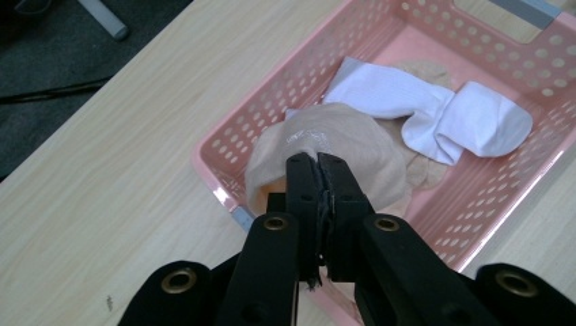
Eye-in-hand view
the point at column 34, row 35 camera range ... 49.7 in
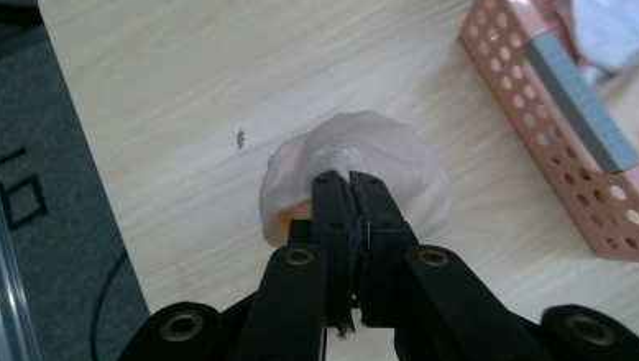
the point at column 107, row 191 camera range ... 10.5 in
